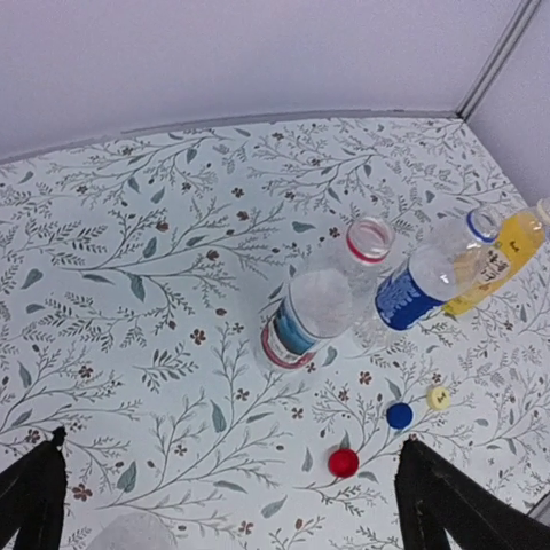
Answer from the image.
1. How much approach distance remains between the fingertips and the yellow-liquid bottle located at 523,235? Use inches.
10.6 in
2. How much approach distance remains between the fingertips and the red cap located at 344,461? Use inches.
7.2 in
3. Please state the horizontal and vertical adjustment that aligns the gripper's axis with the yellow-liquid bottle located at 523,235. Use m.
0.322 m right, then 0.028 m down
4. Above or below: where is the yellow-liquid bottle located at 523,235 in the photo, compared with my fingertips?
above
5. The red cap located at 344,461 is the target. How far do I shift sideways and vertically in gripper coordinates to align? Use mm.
119 mm right, then 251 mm down
